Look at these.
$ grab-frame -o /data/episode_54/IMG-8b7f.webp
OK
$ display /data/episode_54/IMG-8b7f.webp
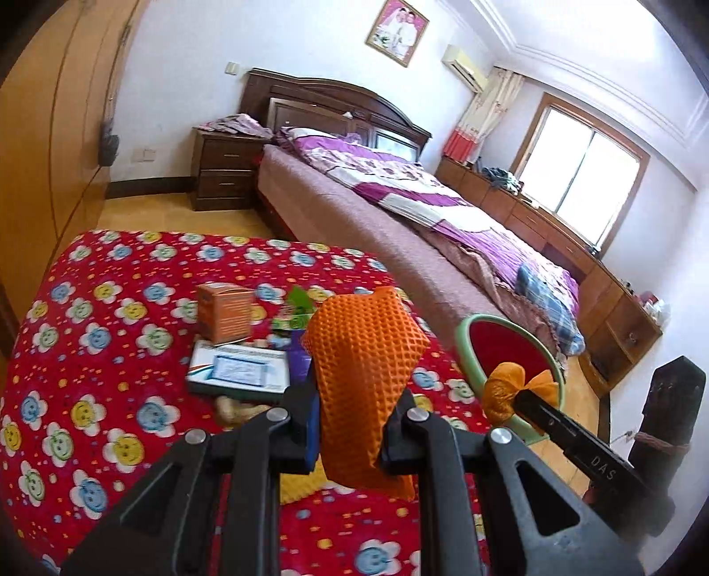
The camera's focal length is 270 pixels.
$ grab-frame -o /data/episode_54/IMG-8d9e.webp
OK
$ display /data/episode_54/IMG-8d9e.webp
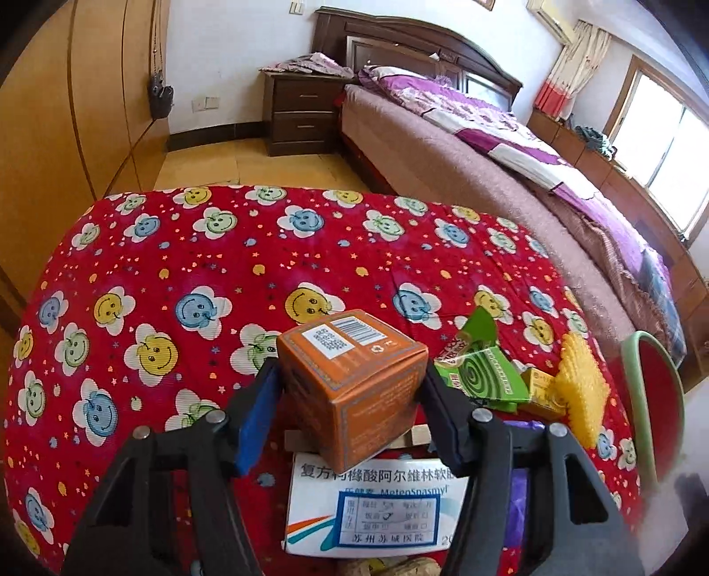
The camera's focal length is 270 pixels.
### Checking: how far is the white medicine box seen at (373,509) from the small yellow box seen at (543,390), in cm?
14cm

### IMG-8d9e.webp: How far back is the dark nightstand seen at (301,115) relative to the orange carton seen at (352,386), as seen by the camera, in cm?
119cm

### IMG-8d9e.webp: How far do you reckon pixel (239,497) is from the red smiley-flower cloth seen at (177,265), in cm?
16cm

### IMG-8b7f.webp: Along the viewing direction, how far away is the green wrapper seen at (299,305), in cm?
32cm

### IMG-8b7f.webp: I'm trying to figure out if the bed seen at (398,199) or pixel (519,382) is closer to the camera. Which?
Pixel (519,382)

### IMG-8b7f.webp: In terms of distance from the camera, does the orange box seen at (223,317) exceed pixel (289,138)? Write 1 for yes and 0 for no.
0

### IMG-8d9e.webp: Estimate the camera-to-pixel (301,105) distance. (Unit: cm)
122cm

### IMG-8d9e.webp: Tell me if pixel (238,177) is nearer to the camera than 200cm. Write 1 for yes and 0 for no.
1

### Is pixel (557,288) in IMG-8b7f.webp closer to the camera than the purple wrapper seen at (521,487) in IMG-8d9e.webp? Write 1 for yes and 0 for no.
0

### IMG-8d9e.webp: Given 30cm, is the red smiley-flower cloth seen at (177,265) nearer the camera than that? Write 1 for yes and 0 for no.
1

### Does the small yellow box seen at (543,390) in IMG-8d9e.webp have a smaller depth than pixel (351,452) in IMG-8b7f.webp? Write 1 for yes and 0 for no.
0

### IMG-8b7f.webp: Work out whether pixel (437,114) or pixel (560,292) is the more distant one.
Pixel (437,114)

